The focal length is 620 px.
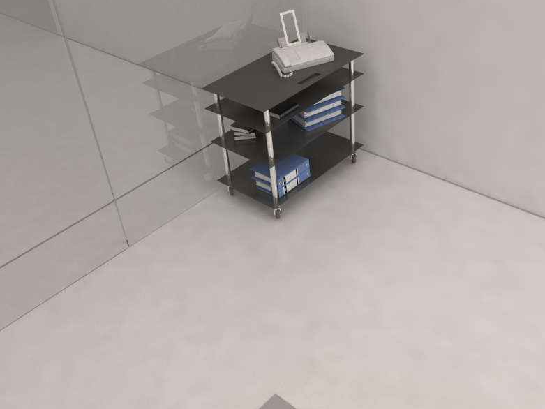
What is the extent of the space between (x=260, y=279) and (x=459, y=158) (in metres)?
1.62

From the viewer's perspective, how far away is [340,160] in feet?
14.7

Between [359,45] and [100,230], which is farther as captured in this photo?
[359,45]

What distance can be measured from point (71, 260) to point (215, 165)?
1.23 metres

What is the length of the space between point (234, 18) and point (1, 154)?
174 cm

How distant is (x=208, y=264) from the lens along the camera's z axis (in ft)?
12.9

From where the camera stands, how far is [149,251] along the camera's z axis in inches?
160

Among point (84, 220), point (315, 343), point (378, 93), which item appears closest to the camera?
point (315, 343)

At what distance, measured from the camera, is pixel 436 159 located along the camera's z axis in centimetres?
438

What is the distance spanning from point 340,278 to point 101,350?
1.44 meters

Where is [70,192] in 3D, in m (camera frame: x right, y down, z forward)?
(-1.19, -0.07, 3.62)

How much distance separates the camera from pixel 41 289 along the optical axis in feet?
12.2

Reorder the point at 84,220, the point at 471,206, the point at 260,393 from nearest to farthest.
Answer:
the point at 260,393 → the point at 84,220 → the point at 471,206

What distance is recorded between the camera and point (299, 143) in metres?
4.12

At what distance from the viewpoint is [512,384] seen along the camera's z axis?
3017mm

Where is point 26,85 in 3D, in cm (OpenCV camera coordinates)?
(-127, -61, 319)

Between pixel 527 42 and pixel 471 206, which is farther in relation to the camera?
pixel 471 206

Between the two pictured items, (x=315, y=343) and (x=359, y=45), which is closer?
(x=315, y=343)

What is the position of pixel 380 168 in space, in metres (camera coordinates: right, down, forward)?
(0.80, -0.27, 4.61)

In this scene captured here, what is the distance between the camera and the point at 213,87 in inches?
157

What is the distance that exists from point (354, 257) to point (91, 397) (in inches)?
67.9

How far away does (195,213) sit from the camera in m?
4.36

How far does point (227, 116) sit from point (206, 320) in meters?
1.31
